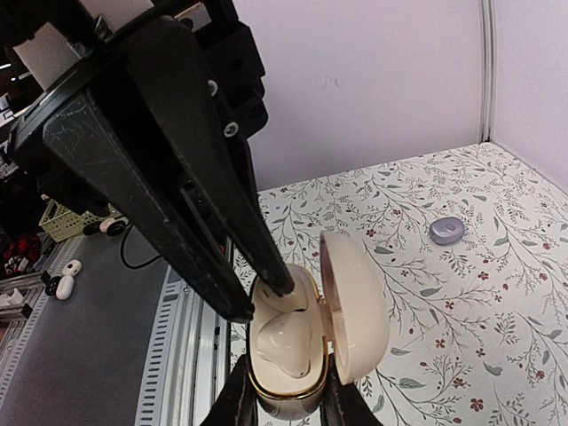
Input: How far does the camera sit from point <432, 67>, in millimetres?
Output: Maybe 634 millimetres.
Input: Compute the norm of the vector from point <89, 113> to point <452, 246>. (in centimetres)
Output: Estimated: 50 centimetres.
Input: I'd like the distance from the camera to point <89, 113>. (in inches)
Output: Close to 3 inches.
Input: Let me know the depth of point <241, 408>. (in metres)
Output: The camera is 0.07 metres from point <241, 408>.
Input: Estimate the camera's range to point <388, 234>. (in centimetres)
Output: The depth is 50 centimetres.
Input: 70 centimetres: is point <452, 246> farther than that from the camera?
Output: nope
